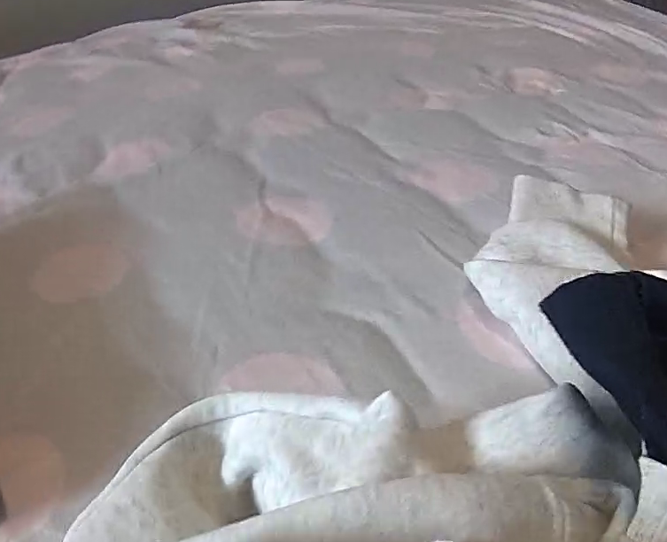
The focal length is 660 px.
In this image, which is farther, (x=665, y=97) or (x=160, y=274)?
(x=665, y=97)

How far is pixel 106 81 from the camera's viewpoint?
0.744 m

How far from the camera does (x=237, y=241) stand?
0.447 m

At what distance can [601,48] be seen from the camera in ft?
2.752

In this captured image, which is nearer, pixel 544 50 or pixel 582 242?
pixel 582 242

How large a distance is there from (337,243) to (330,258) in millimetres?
18

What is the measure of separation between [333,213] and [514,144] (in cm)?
19.8

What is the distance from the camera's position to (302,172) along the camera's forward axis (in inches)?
20.56

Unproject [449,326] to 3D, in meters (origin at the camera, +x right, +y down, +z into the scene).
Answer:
(0.066, 0.031, 0.372)

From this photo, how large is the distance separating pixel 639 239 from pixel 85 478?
39.7 cm

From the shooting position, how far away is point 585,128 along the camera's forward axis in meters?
0.602

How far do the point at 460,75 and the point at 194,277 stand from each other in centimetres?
43.5

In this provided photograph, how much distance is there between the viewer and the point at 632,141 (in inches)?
23.03

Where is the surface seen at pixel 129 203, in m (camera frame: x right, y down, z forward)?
(-0.157, -0.056, 0.498)

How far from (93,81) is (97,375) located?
52.8 cm

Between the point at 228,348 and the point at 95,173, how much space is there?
271 millimetres

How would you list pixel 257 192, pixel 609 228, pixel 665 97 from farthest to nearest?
1. pixel 665 97
2. pixel 257 192
3. pixel 609 228

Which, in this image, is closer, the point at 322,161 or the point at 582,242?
the point at 582,242

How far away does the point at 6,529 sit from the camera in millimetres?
264

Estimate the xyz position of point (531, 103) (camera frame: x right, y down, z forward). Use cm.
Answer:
(20.4, -18.0, 65.0)

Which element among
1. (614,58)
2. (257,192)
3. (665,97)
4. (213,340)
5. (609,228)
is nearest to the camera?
(213,340)

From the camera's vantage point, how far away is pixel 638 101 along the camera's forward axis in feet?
2.227

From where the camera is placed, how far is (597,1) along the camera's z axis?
113.5 centimetres
